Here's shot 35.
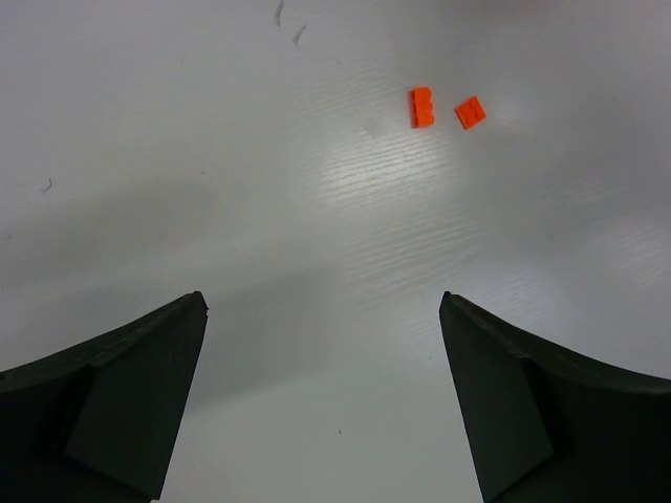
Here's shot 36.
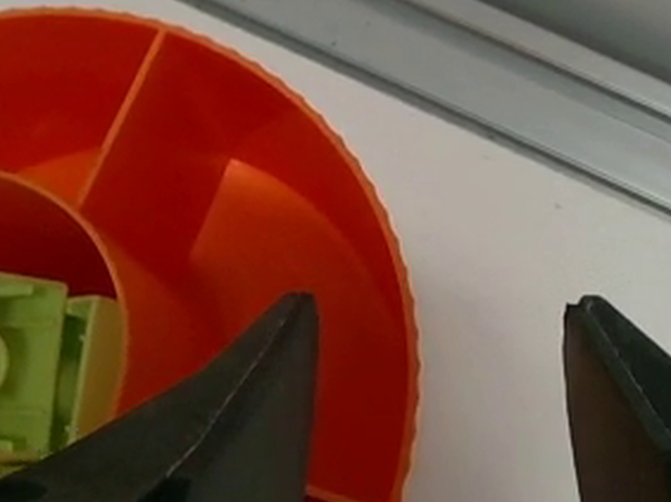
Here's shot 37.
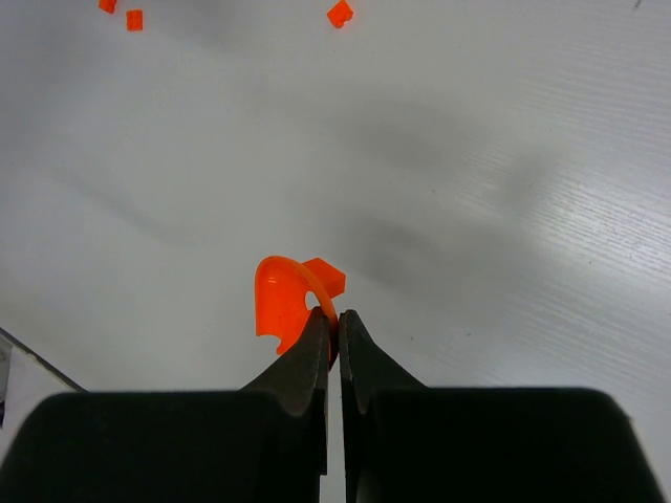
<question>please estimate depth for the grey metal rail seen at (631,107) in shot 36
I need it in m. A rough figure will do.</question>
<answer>The grey metal rail seen at (631,107) in shot 36 sits about 0.29 m away.</answer>
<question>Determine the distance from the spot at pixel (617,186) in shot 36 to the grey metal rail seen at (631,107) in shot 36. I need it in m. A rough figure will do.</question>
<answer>~0.03 m</answer>
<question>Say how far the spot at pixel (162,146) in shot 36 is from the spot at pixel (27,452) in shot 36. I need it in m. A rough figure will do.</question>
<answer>~0.08 m</answer>
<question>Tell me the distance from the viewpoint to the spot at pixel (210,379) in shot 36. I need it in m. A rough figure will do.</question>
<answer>Roughly 0.11 m from the viewpoint.</answer>
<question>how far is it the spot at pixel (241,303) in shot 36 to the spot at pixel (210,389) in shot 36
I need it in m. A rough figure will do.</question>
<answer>Just about 0.14 m.</answer>
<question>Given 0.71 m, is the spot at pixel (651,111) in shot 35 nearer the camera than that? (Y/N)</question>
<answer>Y.</answer>
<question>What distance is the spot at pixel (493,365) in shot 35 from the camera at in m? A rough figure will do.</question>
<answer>Maybe 0.10 m.</answer>
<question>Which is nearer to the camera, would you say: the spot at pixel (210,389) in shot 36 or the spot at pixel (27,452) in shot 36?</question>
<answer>The spot at pixel (210,389) in shot 36 is closer to the camera.</answer>
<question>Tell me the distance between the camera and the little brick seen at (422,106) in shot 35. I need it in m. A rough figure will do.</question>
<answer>Close to 0.26 m.</answer>
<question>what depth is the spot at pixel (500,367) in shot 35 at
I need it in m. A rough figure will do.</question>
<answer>I'd say 0.09 m.</answer>
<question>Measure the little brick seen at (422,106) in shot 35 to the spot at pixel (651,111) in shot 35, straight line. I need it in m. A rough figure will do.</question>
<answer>About 0.18 m, straight-line.</answer>
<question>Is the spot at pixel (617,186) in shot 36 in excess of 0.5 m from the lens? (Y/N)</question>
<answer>N.</answer>
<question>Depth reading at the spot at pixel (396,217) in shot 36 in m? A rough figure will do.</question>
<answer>The camera is 0.27 m from the spot at pixel (396,217) in shot 36.</answer>
